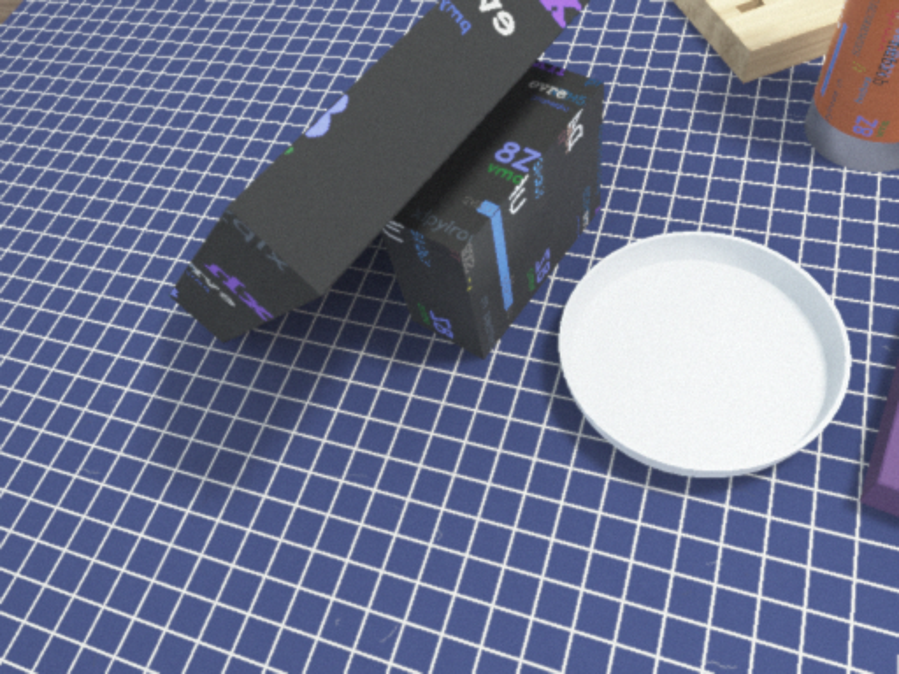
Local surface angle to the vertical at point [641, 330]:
90 deg
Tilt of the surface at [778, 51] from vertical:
1 deg
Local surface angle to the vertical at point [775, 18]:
90 deg
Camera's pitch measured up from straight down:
33 deg
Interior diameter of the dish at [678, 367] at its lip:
0.087 m
